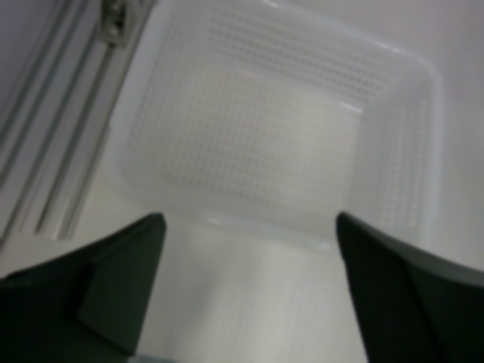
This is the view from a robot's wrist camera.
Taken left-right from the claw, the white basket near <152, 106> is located 106 mm to the left.
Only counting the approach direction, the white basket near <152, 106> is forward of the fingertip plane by 190 mm.
